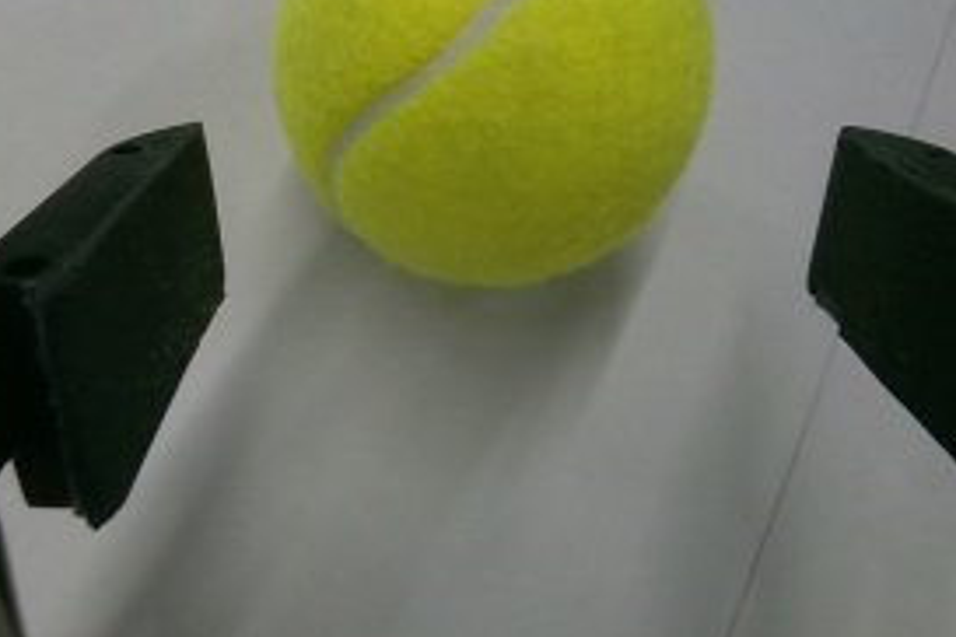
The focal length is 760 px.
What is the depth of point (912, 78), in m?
0.186
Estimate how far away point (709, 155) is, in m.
0.164
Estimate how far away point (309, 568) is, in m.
0.115
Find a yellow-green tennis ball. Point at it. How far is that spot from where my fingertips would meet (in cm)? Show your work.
Where the fingertips would meet: pixel (502, 202), depth ≈ 10.8 cm
Yellow-green tennis ball: pixel (499, 43), depth ≈ 9.0 cm
Forward = object depth - fingertip depth = 9.0 - 10.8 = -1.8 cm
Right of the fingertips ≈ -0.1 cm
Down from the fingertips ≈ -1.8 cm
Total distance = sqrt(forward^2 + right^2 + down^2) = sqrt((-1.8)^2 + (-0.1)^2 + (-1.8)^2) = 2.5 cm
